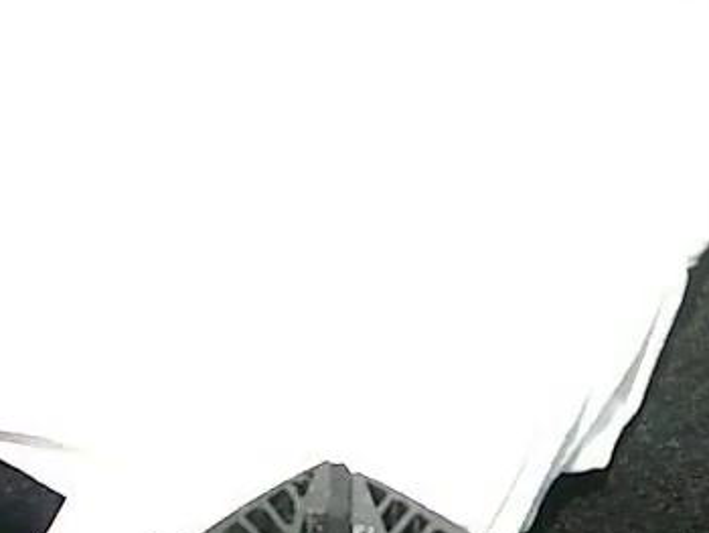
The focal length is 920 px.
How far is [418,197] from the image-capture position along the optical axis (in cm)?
14.2

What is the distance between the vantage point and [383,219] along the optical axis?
0.468ft

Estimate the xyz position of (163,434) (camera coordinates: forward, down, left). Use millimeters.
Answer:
(153, 28, 32)

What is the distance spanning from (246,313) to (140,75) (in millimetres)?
41

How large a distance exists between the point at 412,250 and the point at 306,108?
2.7 centimetres

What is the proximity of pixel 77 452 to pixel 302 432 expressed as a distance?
0.042 meters

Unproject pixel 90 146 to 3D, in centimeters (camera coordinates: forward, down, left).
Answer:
(15.1, -1.9, 4.2)

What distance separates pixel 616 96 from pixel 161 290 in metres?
0.077

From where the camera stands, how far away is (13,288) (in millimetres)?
154

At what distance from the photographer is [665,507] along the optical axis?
0.160 meters

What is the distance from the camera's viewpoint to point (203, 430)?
151 millimetres

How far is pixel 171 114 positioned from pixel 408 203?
4.0 cm

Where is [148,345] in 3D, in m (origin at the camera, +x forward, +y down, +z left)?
(0.151, 0.013, 0.034)

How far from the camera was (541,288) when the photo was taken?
0.140 m

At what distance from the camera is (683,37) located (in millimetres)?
138

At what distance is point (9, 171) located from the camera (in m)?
0.153

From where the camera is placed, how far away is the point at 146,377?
15.2 cm

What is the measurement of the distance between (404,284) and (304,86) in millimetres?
34
